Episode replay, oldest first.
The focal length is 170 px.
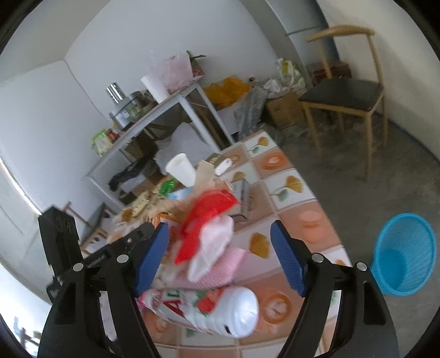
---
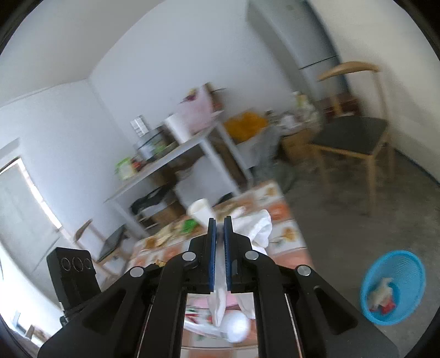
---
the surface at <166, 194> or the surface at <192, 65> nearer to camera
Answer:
The surface at <166, 194>.
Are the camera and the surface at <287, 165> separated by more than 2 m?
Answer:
No.
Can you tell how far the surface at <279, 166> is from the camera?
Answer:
About 1.265 m.
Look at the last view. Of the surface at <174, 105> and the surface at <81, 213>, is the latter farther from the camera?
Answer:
No.
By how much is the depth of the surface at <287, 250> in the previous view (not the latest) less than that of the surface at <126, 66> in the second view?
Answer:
1.821 m.
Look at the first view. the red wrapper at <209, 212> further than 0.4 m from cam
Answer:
No.
